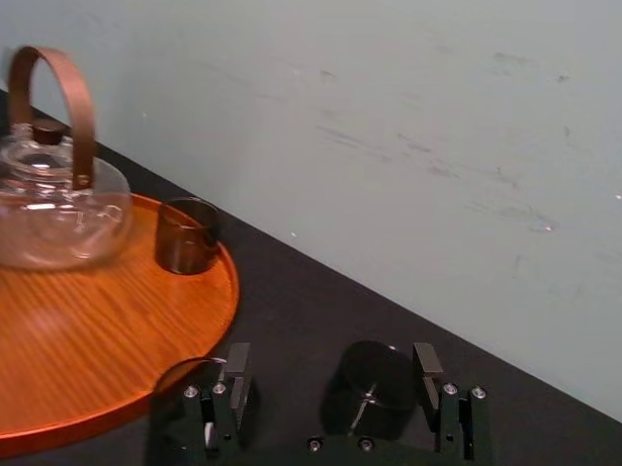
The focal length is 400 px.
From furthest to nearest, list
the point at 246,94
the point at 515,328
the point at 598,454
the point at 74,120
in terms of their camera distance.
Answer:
1. the point at 246,94
2. the point at 515,328
3. the point at 598,454
4. the point at 74,120

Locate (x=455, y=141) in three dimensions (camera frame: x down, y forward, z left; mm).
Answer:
(-98, 421, -154)

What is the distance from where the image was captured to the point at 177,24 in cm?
54.5

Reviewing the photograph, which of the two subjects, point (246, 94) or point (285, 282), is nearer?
point (285, 282)

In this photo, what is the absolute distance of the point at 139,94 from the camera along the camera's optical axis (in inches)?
24.21

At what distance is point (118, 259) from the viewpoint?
416 mm

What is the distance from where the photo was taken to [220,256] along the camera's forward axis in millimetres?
458

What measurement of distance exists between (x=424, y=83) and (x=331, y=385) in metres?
0.32

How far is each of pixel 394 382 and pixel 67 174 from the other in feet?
1.11

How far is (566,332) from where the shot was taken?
423 millimetres

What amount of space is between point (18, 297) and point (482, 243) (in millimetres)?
451

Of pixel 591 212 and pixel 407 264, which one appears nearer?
pixel 591 212

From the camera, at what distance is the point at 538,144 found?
386mm

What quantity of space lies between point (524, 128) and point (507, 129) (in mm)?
16

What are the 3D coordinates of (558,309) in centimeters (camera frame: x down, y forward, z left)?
(8.3, 42.0, -26.7)

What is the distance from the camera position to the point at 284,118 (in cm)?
50.8

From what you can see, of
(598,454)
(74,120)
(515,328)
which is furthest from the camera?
(515,328)

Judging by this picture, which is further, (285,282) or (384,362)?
(285,282)

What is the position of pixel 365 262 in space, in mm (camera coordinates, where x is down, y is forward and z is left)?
(38, 513, -70)

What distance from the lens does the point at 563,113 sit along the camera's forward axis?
14.53 inches

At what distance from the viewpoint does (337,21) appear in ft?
1.45

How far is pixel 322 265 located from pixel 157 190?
10.62 inches

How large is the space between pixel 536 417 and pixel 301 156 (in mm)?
386
